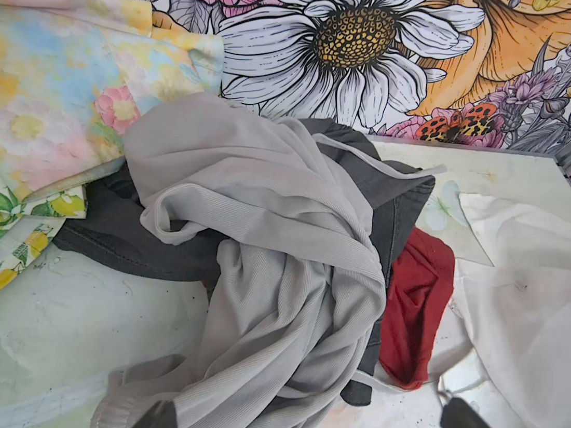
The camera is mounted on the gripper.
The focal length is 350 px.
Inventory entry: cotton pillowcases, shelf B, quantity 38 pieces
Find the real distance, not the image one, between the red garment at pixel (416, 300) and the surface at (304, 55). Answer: 31.2 cm.
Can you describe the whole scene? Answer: A twisted grey garment with a drawstring lies over dark grey clothing on a pale surface, with a red piece of fabric poking out beside it. A pastel floral cloth is on the left and white fabric is on the right. Behind them is a backdrop printed with large flowers and a spotted butterfly.
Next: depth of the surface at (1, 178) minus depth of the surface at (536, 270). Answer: -19.1 cm.
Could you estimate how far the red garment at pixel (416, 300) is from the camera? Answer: 37.8 cm.
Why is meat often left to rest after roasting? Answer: Resting lets the juices settle back through the meat, so it stays moist when sliced.
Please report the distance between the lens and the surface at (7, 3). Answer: 33.2 cm.
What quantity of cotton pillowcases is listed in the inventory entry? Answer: 38 pieces
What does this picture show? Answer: It shows a pile of crumpled clothes and fabrics on a pale surface in front of a colorful floral backdrop.
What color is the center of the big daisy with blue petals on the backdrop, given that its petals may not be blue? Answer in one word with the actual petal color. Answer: White
